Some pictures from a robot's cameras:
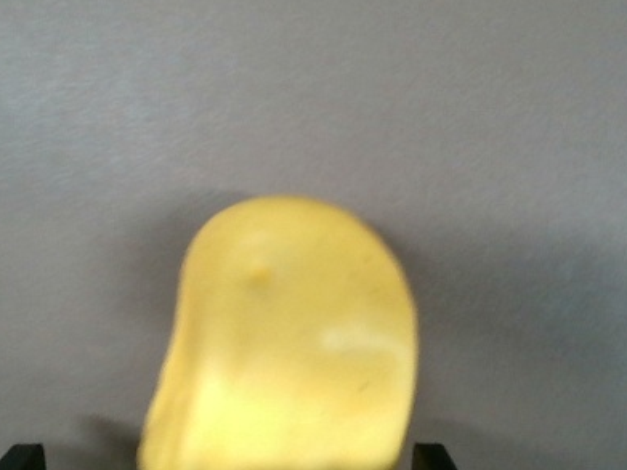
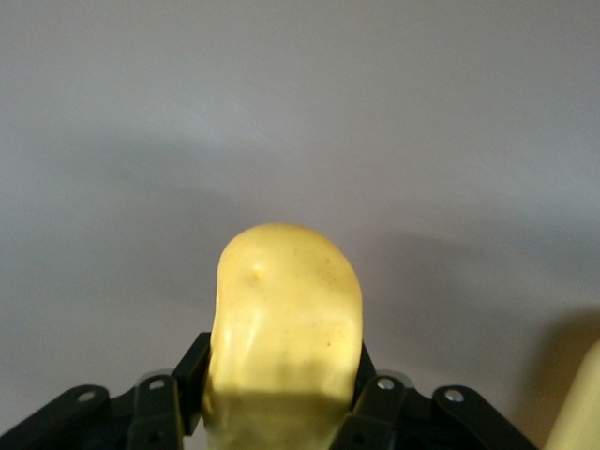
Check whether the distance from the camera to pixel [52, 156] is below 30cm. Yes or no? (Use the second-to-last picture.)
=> Yes
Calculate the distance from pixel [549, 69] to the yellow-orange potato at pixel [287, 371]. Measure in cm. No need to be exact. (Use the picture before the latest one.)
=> 9cm
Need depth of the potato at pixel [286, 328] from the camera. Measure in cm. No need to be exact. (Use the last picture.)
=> 12cm
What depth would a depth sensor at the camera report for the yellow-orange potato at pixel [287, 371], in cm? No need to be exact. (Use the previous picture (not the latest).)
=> 13cm
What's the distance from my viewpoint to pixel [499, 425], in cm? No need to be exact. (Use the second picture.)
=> 9cm
